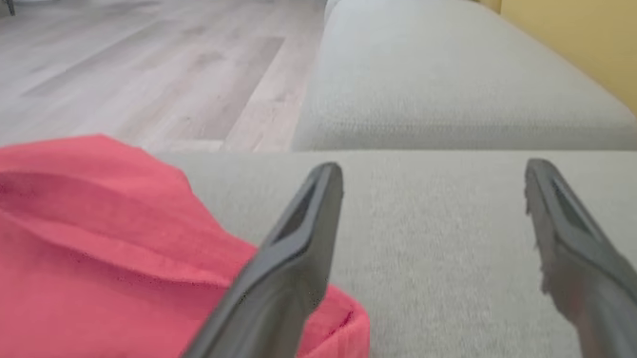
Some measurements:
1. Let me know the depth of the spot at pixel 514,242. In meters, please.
0.332
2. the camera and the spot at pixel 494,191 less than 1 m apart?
yes
